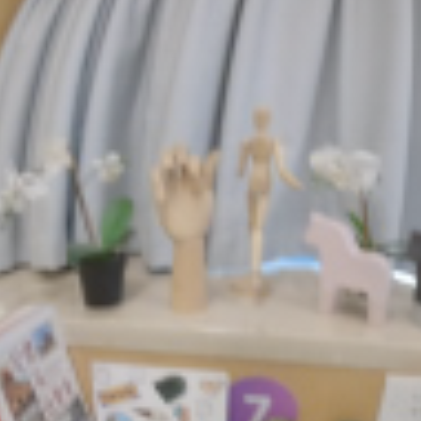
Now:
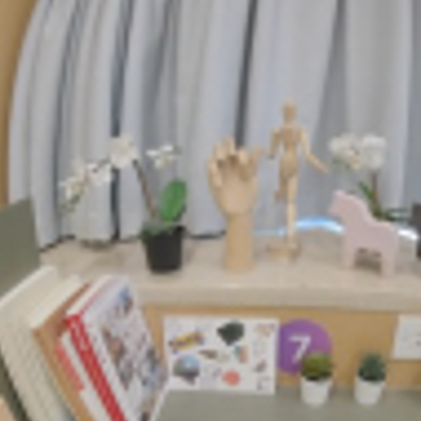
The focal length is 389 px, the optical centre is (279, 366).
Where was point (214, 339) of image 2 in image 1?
[151, 394]
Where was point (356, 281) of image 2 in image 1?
[335, 329]
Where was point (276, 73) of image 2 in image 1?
[259, 85]
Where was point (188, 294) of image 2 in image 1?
[121, 336]
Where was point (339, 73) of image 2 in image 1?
[331, 88]
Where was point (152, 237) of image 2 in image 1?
[87, 263]
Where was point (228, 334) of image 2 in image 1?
[167, 390]
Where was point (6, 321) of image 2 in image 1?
out of view
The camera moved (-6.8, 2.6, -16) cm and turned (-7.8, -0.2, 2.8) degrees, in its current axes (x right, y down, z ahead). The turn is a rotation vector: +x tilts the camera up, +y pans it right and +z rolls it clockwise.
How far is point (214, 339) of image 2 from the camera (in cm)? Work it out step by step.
Match in image 1: (151, 394)
Lens distortion: too large to triangulate
Depth by eye ~ 71.8 cm
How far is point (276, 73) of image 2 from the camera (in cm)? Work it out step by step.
Match in image 1: (259, 85)
Lens distortion: too large to triangulate
Depth by eye ~ 75.1 cm
